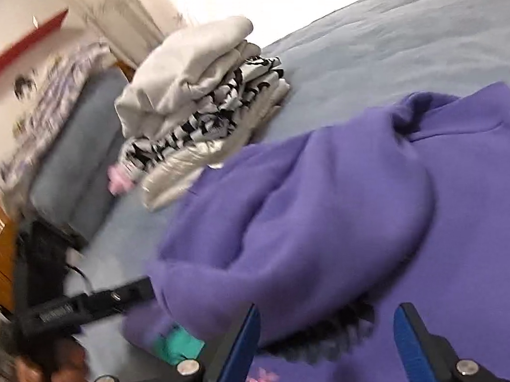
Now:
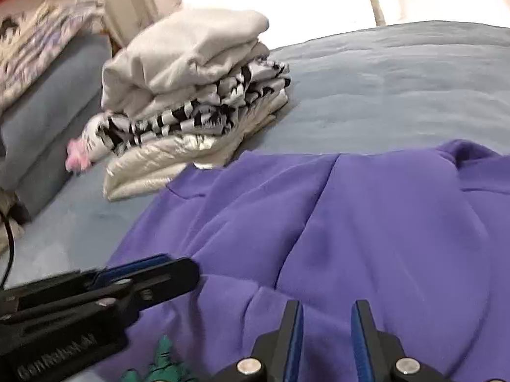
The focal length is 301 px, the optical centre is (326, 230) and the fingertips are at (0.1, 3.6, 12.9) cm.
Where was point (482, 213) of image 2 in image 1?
[430, 159]
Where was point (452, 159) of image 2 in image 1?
[409, 112]
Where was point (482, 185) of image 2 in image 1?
[441, 130]
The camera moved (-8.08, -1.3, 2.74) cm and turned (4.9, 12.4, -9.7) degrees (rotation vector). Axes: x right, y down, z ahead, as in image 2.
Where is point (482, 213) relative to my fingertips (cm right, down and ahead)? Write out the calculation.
Match in image 1: (430, 159)
Lens distortion: large, but it has little effect on this depth
With the camera's turn undone = (430, 159) rotated by (-4.9, -12.4, 9.7) degrees = (368, 201)
Shift in x = 368 - 482 = -114 px
Pixels from centre = 368 - 326 = 42 px
Depth = (focal length · move right - pixels from centre · move ahead) / shift = (301 · (-8.08) - 42 · 2.74) / (-114) = (-2432.08 - 115.08) / (-114) = -2547.16 / (-114) = 22.3 cm
Right of the camera ≈ 12.8 cm
Down from the camera ≈ -1.4 cm
Offset = (right, down, depth) - fingertips = (12.8, -1.4, 22.3) - (0.1, 3.6, 12.9) = (12.7, -5.0, 9.4) cm
Between the fingers? no
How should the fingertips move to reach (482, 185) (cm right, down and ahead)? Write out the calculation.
Match in image 1: (441, 130)
Lens distortion: large, but it has little effect on this depth
With the camera's turn undone = (441, 130) rotated by (-4.9, -12.4, 9.7) degrees = (381, 177)
Shift in x = 381 - 482 = -101 px
Pixels from centre = 381 - 326 = 55 px
Depth = (focal length · move right - pixels from centre · move ahead) / shift = (301 · (-8.08) - 55 · 2.74) / (-101) = (-2432.08 - 150.7) / (-101) = -2582.78 / (-101) = 25.6 cm
Right of the camera ≈ 14.9 cm
Down from the camera ≈ -4.3 cm
Offset = (right, down, depth) - fingertips = (14.9, -4.3, 25.6) - (0.1, 3.6, 12.9) = (14.8, -7.9, 12.7) cm
Between the fingers? no
